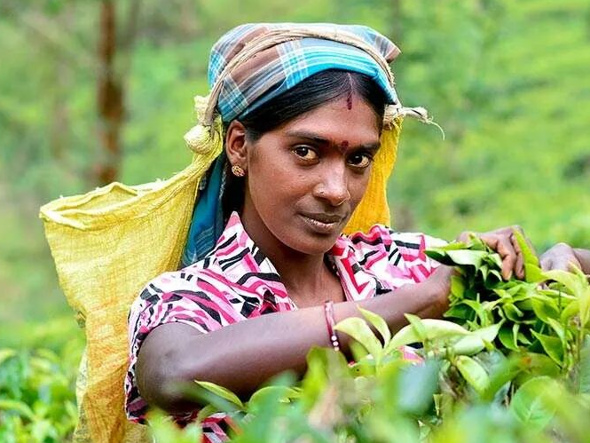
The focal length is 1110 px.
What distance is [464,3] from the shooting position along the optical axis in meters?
12.0

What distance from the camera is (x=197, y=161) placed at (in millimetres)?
1938

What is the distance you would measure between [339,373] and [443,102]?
8.86 m

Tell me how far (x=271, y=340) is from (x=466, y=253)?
0.28 meters

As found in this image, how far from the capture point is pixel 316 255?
6.17 feet

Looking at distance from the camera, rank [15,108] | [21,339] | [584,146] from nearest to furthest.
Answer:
[21,339] → [15,108] → [584,146]

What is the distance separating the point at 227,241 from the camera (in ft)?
6.06

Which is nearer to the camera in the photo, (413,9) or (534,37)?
(413,9)

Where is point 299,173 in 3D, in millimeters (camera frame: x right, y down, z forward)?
(7, -73, 1707)

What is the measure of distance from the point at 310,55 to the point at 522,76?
1637cm

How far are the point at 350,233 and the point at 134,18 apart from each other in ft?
24.7

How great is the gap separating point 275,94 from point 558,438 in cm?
89

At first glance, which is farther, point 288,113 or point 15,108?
point 15,108

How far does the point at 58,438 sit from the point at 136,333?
0.84 metres

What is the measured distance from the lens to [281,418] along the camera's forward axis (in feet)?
3.06

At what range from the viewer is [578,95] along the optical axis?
55.7 ft

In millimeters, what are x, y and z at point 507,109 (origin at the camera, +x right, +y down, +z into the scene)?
(2216, -1163, 11527)

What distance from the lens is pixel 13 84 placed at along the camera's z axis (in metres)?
12.0

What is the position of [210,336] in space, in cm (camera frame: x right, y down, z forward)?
(-11, 15, 148)

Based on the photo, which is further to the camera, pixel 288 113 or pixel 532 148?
pixel 532 148

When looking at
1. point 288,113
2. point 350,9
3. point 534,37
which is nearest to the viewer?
point 288,113

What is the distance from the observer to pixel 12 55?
12.0 metres

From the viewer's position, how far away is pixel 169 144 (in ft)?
51.4
